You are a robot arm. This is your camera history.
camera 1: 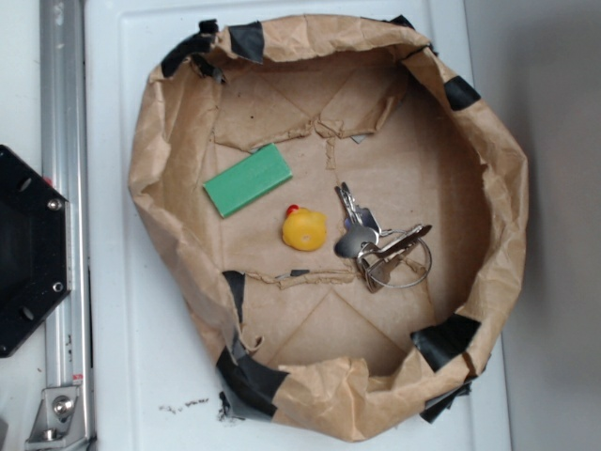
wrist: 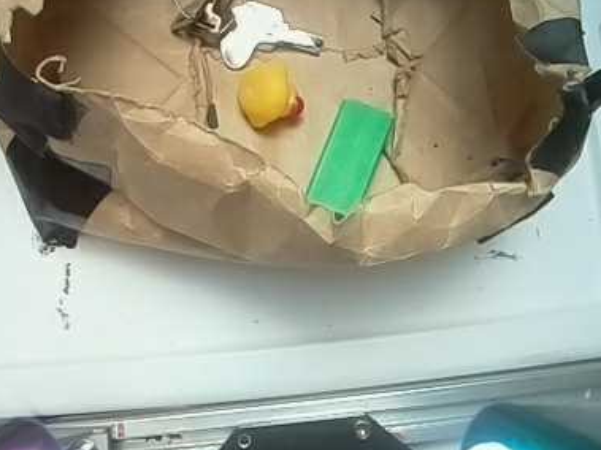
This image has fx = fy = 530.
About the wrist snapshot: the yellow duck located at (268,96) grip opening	29 millimeters
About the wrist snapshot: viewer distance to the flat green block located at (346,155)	276 millimeters
